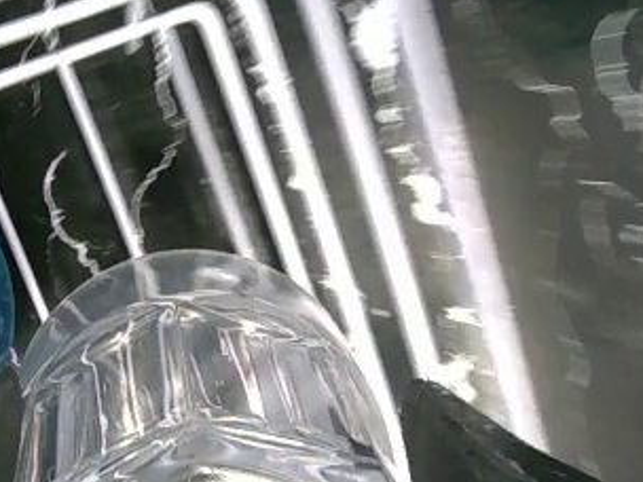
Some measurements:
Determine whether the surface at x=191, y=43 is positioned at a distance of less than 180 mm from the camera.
No
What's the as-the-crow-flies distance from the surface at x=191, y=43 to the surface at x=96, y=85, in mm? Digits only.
31
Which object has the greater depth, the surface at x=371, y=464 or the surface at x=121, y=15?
surface at x=121, y=15
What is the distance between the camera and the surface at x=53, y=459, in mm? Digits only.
114
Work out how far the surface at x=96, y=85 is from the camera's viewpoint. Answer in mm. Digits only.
241
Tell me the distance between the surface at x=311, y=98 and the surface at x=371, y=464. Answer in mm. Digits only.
168
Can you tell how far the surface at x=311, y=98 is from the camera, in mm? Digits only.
261
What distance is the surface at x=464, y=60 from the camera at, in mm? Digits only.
274
